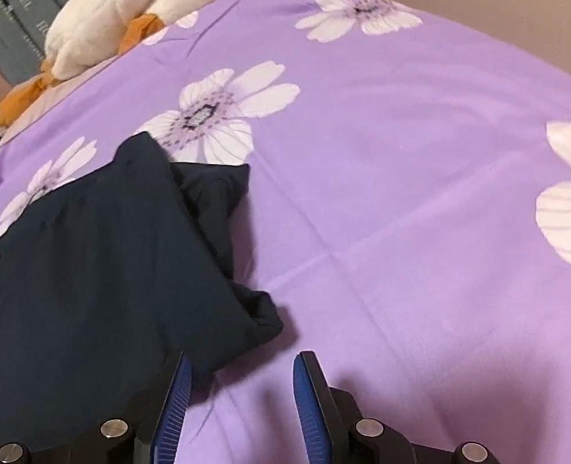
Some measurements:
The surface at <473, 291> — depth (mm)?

162 mm

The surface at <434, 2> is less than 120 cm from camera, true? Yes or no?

Yes

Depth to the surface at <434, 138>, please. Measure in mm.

244 mm

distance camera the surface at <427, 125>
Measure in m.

0.255 m

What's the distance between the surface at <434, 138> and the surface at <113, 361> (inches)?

10.2 in

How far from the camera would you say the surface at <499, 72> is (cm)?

27.4 cm

